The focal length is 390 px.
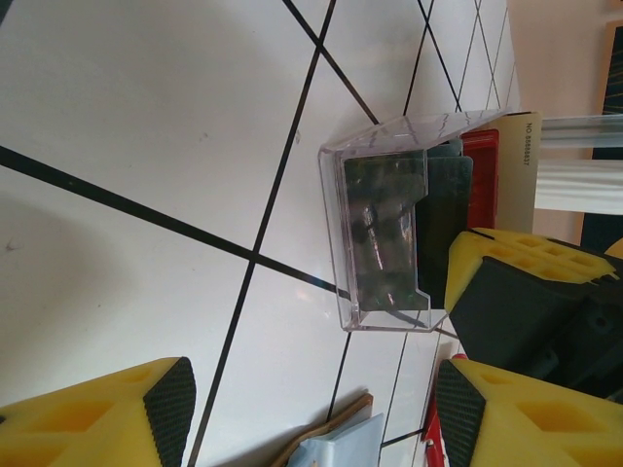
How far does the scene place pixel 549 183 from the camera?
43.3cm

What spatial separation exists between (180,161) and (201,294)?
0.05 meters

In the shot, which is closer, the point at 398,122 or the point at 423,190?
the point at 423,190

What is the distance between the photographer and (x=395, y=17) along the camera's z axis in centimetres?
23.0

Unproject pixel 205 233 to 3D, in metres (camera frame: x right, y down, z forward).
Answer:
(-0.036, -0.001, 0.134)

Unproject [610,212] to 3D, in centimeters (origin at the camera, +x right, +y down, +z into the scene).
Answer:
(32.9, -2.5, 41.6)

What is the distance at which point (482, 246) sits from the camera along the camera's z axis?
169mm

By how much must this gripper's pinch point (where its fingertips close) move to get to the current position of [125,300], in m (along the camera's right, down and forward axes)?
(-0.056, -0.015, 0.019)

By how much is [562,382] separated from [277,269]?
4.57 inches

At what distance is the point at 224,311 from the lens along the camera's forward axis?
0.15 m

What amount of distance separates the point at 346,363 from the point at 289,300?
3.07 inches

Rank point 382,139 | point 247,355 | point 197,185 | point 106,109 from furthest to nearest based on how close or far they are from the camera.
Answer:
point 382,139
point 247,355
point 197,185
point 106,109

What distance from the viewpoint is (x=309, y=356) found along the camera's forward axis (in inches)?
7.77

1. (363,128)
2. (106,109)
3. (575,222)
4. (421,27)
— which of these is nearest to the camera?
(106,109)

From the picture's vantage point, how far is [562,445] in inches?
2.21

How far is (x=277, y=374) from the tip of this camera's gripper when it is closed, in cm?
9.0

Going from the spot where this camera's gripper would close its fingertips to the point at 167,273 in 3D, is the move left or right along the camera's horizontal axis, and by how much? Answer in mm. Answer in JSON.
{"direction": "left", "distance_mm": 47}

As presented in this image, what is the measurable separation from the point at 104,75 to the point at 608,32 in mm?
650

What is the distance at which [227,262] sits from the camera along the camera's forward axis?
14.4cm

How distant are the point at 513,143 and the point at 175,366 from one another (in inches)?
8.30

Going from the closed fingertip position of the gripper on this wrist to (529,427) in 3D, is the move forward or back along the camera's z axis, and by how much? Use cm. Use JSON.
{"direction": "back", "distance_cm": 3.3}

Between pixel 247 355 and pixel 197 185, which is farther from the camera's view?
pixel 247 355

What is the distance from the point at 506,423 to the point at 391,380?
0.829ft

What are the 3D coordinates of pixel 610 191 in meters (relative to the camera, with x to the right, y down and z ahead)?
(0.318, -0.047, 0.402)

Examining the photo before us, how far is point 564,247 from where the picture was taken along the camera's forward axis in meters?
0.17

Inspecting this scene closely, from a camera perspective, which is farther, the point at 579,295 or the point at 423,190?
the point at 423,190

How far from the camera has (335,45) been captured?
183 millimetres
